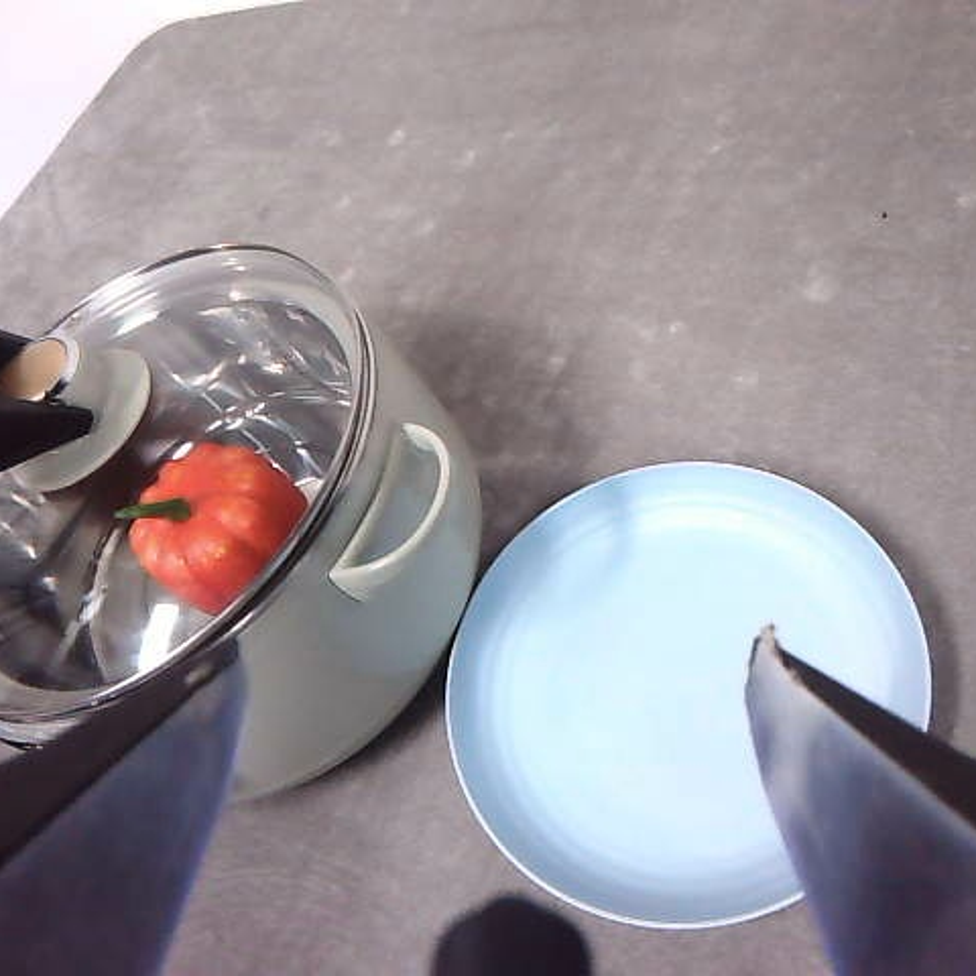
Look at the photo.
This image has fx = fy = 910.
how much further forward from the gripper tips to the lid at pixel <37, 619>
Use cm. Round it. 27 cm
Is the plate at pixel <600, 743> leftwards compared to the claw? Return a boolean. false
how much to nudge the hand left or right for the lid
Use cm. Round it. 22 cm to the left
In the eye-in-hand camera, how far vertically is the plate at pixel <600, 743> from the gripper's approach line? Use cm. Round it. 18 cm down
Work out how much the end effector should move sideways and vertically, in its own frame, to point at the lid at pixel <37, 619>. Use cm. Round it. 22 cm to the left, 14 cm down
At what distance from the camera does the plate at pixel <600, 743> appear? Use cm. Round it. 40 cm
